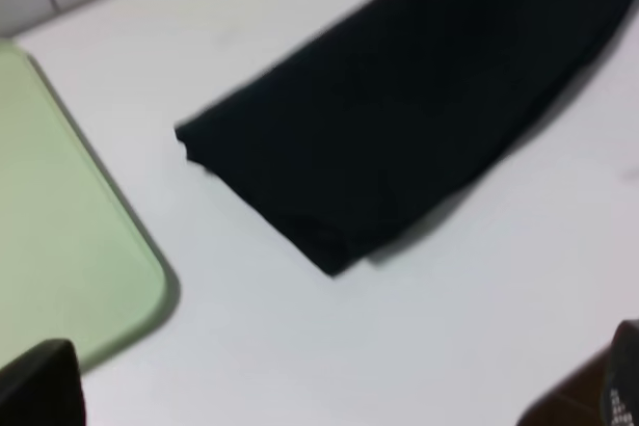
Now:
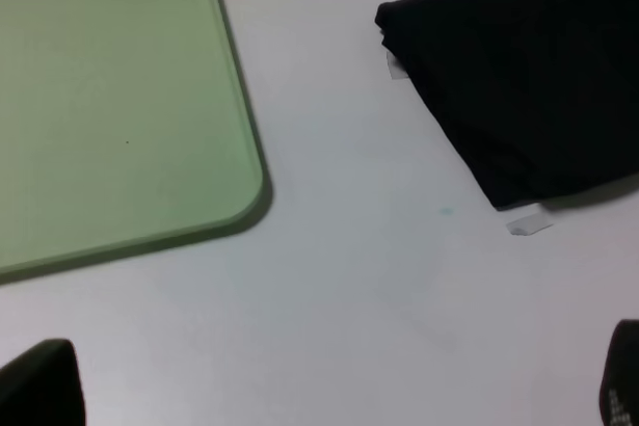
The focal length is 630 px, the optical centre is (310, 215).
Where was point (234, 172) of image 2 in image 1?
[137, 277]
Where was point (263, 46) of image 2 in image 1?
[129, 153]
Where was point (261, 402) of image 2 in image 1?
out of view
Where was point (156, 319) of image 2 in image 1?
out of view
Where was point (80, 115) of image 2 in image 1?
out of view
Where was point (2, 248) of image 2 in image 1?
out of view
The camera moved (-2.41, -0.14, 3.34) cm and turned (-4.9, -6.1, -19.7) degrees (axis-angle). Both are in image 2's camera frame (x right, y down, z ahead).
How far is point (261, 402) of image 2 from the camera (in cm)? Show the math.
In image 1: out of view, so can't triangulate
Depth by eye ≈ 35.4 cm
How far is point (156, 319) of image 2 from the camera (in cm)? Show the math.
In image 1: out of view, so can't triangulate
Depth by eye ≈ 38.0 cm
